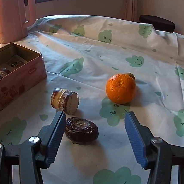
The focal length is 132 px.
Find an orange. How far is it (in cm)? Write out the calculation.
Pixel: (121, 88)
Edges: (120, 73), (120, 104)
Size in pixels = 104 - 73 = 31 px
Actual size ≈ 4.6 cm
Depth = focal length × actual size / size in pixels = 132 × 4.6 / 31 = 19.6 cm
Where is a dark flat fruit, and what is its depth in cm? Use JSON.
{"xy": [82, 131], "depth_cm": 13.3}
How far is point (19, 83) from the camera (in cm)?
19.6
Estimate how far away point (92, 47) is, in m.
0.35
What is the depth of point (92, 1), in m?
1.52
